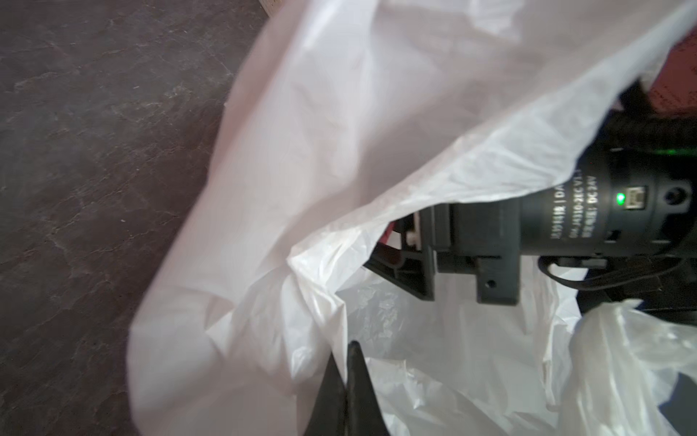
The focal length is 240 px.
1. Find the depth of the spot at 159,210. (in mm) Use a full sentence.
The camera is separated from the spot at 159,210 by 248 mm.
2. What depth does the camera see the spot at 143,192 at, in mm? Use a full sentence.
The camera sees the spot at 143,192 at a depth of 251 mm.
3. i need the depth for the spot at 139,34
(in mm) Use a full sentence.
Looking through the camera, the spot at 139,34 is about 320 mm away.
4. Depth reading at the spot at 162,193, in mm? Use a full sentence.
The spot at 162,193 lies at roughly 255 mm from the camera.
